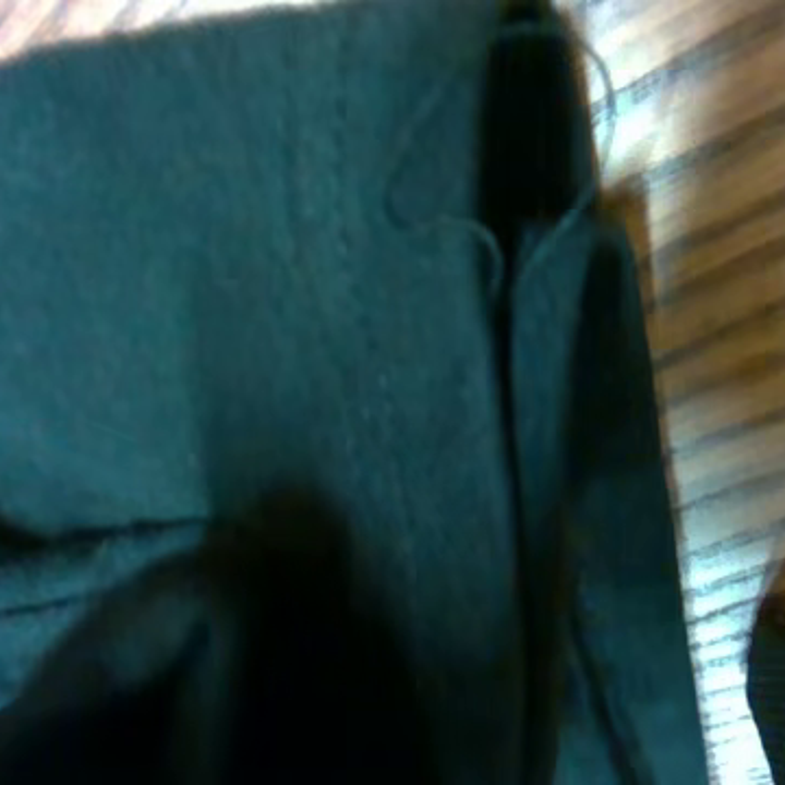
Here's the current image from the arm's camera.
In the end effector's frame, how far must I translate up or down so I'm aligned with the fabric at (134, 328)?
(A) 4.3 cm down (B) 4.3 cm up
B
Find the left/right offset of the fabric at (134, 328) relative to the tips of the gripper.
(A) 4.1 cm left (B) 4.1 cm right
A
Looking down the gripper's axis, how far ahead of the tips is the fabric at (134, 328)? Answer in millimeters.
7 mm.
